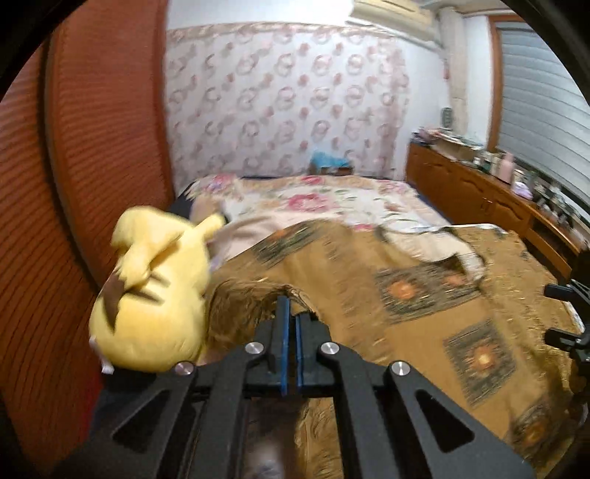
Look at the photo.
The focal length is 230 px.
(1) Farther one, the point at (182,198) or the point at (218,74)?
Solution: The point at (218,74).
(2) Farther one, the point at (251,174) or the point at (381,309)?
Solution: The point at (251,174).
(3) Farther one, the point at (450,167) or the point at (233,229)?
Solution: The point at (450,167).
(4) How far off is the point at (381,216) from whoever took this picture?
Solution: 103.7 centimetres.
